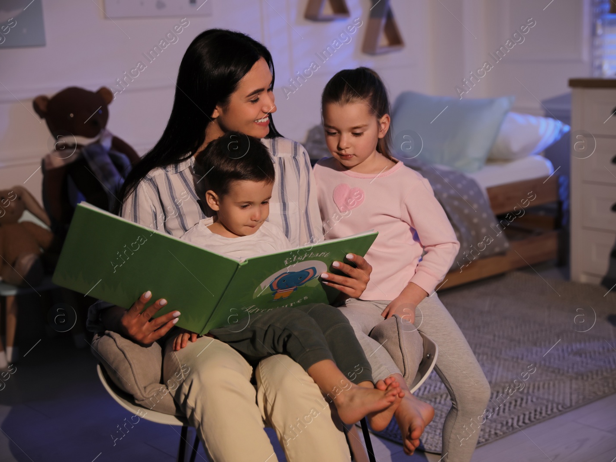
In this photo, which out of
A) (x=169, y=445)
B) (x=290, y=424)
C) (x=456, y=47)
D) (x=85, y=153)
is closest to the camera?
(x=290, y=424)

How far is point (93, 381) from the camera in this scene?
92.9 inches

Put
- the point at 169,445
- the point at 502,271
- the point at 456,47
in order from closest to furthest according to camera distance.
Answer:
the point at 169,445 → the point at 502,271 → the point at 456,47

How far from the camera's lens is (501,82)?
3.95 metres

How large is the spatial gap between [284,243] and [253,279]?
0.29 metres

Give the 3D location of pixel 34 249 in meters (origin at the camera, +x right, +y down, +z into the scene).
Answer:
(-1.03, 0.07, 2.57)

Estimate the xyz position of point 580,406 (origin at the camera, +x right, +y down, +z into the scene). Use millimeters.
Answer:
(800, 516, 1969)

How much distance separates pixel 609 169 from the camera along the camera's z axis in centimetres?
287

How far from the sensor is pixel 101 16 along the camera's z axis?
2.86 metres

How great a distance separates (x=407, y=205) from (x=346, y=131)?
20 centimetres

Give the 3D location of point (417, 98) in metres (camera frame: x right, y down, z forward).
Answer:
(0.57, -0.70, 3.53)

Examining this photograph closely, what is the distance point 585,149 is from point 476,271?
0.71m

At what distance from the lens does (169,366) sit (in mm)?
1249

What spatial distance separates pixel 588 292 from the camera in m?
2.90

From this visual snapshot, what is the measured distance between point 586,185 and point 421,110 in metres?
0.89

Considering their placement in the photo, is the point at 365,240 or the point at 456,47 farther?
the point at 456,47

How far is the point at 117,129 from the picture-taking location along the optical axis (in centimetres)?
297

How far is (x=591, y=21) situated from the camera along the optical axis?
3.42 metres

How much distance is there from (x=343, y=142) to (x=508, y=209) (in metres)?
1.92

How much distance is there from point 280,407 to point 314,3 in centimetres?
268

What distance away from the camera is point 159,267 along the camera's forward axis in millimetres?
1154

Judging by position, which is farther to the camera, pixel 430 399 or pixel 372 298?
pixel 430 399

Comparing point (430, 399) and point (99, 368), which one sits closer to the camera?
point (99, 368)
